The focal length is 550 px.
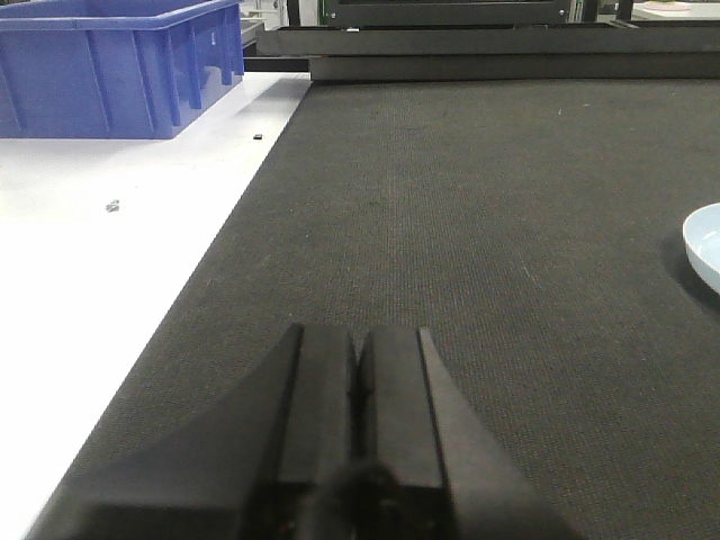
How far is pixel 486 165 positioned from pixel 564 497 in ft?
1.357

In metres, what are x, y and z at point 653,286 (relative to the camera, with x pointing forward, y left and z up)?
(0.378, -0.206, -0.027)

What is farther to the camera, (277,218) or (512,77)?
(512,77)

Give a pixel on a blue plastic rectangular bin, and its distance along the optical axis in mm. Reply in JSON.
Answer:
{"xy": [114, 68], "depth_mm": 749}

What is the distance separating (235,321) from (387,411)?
0.941ft

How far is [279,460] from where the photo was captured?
0.074 metres

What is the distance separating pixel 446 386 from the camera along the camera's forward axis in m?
0.095

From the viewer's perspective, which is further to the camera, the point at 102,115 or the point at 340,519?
the point at 102,115

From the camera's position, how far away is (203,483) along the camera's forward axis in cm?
6.4

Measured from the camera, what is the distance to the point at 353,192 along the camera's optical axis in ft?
1.810

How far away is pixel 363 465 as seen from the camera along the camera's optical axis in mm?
76

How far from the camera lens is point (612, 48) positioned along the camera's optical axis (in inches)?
38.14

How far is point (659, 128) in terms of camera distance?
0.689 m

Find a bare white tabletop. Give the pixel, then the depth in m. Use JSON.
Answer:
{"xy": [91, 249], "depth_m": 0.501}

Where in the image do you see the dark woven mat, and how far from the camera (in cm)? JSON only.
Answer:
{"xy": [473, 225], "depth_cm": 47.3}

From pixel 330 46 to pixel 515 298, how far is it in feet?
2.496

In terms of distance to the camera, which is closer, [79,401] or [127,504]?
[127,504]

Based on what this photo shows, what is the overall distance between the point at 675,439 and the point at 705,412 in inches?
1.10

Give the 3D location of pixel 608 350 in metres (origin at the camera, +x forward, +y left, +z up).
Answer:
(0.321, -0.149, -0.060)

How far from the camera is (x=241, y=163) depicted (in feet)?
2.201
